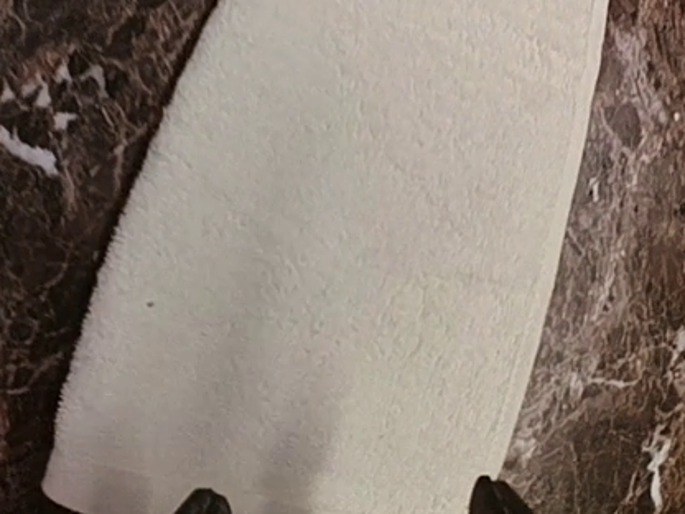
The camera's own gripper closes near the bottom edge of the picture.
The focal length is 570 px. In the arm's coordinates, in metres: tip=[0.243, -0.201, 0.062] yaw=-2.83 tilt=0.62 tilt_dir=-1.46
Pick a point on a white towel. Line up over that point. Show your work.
White towel: at (313, 325)
Spot straight below the gripper: (323, 448)
Error right in the picture ≈ -0.002 m
Error up in the picture ≈ 0.034 m
Picture right, in the arm's axes = (cos(yaw), sin(yaw)) = (cos(-2.83), sin(-2.83)) = (-0.952, -0.307)
Picture up, in the arm's axes = (-sin(yaw), cos(yaw)) = (0.307, -0.952)
Move = error right · picture right + error up · picture up = -0.002 · (-0.952, -0.307) + 0.034 · (0.307, -0.952) = (0.012, -0.032) m
Target = tip + move = (0.243, -0.201) + (0.012, -0.032) = (0.255, -0.233) m
Length of the move = √(0.012² + (-0.032)²) = 0.034 m
Lined up already (within 0.02 m)? 0.034 ≥ 0.02, so no
